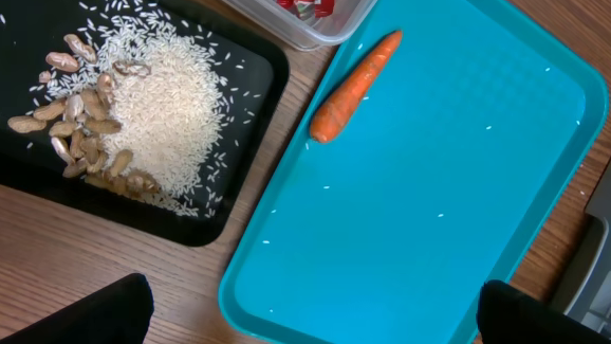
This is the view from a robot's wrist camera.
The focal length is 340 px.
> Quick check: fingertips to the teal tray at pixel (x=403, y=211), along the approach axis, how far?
24.0 cm
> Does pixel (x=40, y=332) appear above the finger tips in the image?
no
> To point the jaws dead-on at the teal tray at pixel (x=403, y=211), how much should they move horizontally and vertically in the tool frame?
right 9.3 cm, down 12.7 cm
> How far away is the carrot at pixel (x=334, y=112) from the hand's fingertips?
22.7 cm
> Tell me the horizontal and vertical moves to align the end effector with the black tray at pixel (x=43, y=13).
left 21.6 cm, up 6.6 cm
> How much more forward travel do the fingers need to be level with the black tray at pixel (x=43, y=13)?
22.7 cm
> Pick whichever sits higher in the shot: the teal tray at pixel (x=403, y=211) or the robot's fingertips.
the teal tray at pixel (x=403, y=211)
